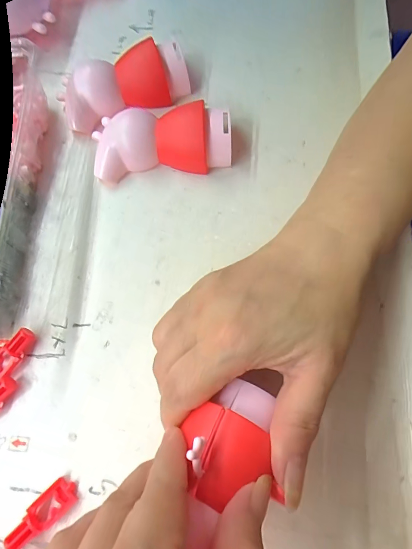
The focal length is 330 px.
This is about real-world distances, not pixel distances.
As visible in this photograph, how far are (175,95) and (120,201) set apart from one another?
0.329 feet

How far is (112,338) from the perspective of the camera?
0.706ft

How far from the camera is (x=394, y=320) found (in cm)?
20.9

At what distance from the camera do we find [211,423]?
0.497 ft

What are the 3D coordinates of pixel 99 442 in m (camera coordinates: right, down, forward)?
(-0.064, 0.100, 0.198)

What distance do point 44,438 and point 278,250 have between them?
6.98 inches

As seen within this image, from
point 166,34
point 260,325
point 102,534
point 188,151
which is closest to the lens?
point 102,534

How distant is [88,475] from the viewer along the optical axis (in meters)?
0.192

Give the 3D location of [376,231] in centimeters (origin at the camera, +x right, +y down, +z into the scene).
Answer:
(8.5, -2.1, 16.5)

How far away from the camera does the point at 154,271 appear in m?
0.227

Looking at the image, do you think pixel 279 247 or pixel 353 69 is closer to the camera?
pixel 279 247

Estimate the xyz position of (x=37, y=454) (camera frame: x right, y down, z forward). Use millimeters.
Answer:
(-100, 107, 197)

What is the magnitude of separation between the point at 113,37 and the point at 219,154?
16.4cm

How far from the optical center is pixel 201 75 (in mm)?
271

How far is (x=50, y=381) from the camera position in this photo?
0.209 m

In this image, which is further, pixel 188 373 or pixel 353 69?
pixel 353 69

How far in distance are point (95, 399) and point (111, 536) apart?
102mm

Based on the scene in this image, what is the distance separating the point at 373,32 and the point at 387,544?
0.368m

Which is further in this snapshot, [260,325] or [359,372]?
[359,372]

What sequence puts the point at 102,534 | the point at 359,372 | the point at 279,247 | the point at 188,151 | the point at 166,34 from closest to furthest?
the point at 102,534 → the point at 279,247 → the point at 359,372 → the point at 188,151 → the point at 166,34

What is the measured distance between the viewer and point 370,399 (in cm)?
19.6

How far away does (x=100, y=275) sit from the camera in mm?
229

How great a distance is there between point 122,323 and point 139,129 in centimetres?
14.0
